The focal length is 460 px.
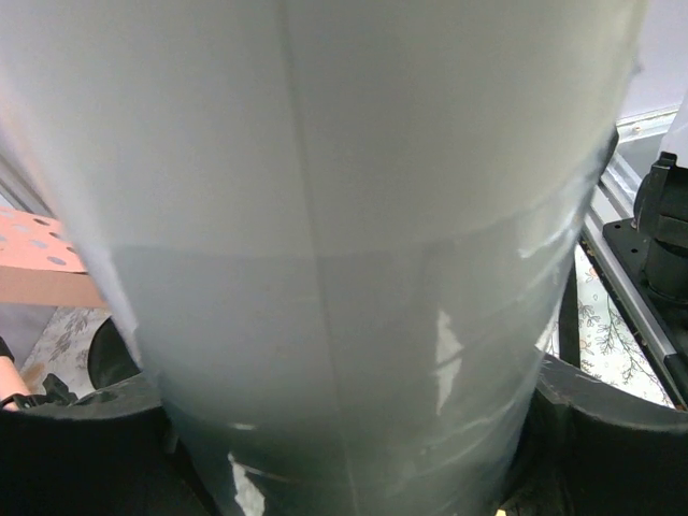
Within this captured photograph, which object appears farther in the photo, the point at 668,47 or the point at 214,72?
the point at 668,47

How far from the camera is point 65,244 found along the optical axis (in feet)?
2.031

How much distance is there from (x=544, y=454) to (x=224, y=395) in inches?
2.15

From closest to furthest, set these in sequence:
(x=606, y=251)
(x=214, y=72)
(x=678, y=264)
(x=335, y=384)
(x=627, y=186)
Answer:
(x=214, y=72)
(x=335, y=384)
(x=678, y=264)
(x=606, y=251)
(x=627, y=186)

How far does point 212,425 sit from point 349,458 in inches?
0.85

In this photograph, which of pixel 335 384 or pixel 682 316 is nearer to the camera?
pixel 335 384

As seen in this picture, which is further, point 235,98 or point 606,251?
point 606,251

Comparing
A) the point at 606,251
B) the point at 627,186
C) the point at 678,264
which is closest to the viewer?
the point at 678,264

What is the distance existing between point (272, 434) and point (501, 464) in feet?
0.144

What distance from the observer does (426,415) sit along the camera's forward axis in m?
0.066

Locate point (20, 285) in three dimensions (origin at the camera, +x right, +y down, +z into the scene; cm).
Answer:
(-28.3, 2.4, 43.0)

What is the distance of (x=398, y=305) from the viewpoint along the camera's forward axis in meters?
0.055

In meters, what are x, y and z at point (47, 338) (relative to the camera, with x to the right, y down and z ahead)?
(-0.400, 0.109, 0.659)

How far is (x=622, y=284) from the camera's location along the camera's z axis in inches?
16.82

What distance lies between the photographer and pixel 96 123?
4.7 centimetres

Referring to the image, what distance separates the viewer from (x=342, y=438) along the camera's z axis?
2.65 inches

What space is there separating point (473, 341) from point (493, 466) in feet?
0.115

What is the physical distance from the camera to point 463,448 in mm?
73

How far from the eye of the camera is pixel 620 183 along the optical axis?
536 millimetres

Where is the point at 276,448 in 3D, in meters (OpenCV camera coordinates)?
(-0.010, 0.029, 0.071)

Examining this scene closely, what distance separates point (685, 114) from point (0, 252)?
61.9 cm

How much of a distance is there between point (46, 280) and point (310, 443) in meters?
0.464

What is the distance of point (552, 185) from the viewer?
0.054 metres
